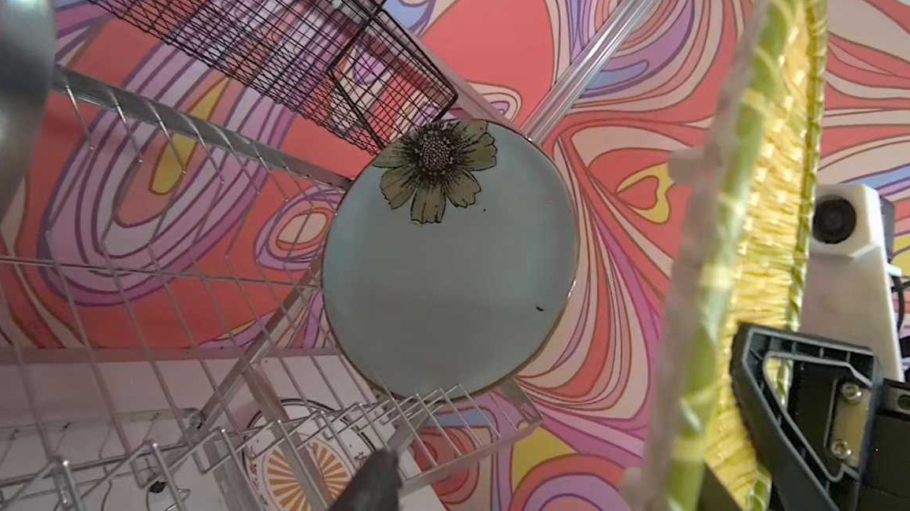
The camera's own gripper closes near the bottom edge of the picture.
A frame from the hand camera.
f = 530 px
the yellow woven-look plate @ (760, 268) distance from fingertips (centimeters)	12.5
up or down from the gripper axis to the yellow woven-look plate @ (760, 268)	down
